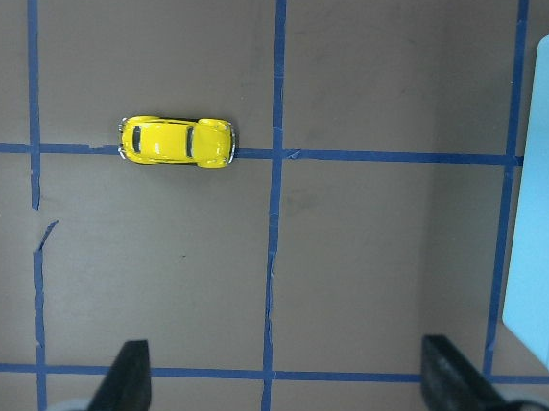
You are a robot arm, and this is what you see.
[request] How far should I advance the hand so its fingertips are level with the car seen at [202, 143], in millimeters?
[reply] 268
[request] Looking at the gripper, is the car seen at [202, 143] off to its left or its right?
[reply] left
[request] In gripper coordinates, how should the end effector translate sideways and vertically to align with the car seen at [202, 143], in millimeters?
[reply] 57 to the left, then 70 up
